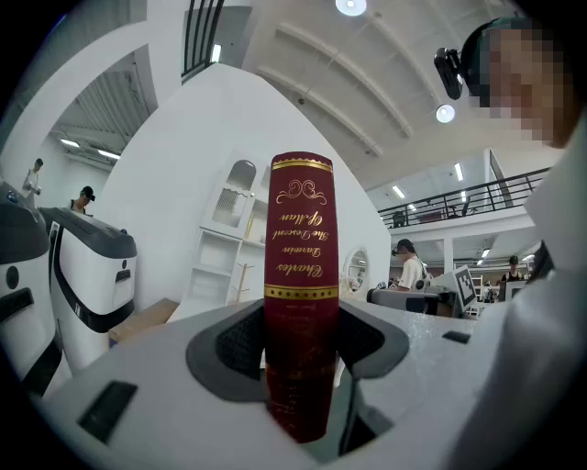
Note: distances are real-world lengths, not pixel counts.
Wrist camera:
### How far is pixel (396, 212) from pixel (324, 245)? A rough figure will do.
5658 millimeters

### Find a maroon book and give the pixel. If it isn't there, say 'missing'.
(300, 276)

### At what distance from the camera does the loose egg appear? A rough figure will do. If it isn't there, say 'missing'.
missing

